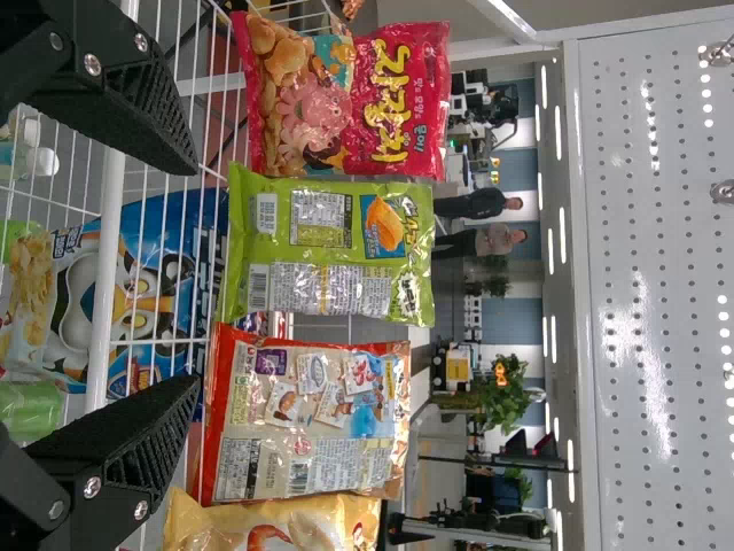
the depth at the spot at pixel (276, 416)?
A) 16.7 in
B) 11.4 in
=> A) 16.7 in
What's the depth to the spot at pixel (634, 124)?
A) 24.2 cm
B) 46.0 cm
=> B) 46.0 cm
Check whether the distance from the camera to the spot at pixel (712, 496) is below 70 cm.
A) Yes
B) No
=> A) Yes
